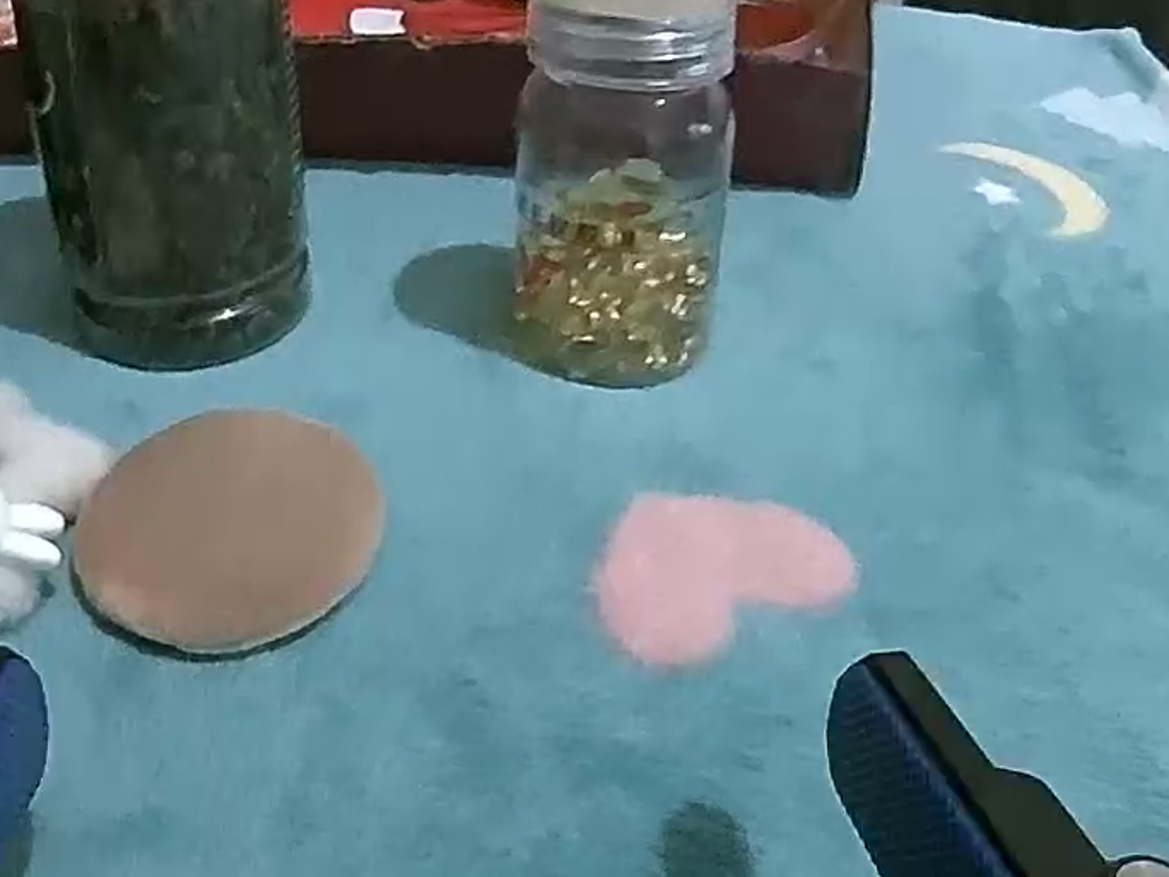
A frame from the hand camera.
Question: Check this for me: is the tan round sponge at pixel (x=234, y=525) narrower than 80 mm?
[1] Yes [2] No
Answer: 1

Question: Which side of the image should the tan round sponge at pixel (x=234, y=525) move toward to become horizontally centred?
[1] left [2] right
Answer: 2

